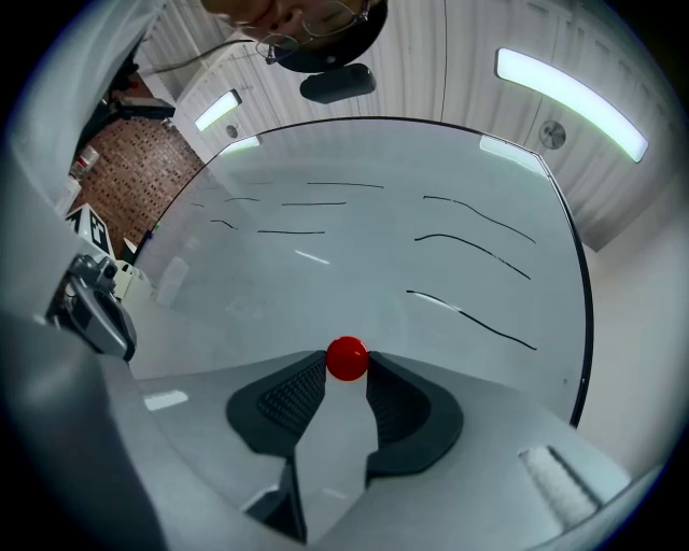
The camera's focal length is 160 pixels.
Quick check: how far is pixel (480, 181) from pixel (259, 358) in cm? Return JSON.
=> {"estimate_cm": 43.6}
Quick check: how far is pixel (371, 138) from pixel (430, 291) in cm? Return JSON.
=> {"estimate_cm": 41.8}
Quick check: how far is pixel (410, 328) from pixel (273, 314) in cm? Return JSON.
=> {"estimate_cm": 16.0}
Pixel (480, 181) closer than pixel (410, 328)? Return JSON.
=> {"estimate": false}
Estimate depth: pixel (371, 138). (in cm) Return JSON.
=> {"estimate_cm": 35.0}
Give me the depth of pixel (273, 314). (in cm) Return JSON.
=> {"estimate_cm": 19.1}
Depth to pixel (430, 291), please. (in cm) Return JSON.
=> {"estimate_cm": 16.3}
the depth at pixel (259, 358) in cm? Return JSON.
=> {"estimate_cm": 16.9}
